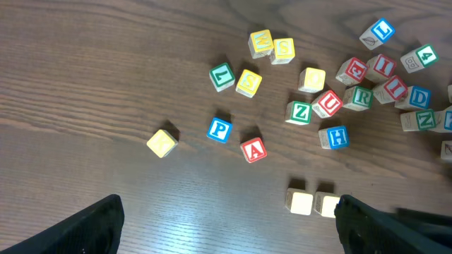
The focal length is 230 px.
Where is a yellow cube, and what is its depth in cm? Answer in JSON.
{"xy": [250, 80], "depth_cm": 34.2}
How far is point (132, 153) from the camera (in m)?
0.36
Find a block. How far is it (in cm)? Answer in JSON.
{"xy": [377, 34], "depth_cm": 35.3}
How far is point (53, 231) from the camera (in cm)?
6.6
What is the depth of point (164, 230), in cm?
35.4
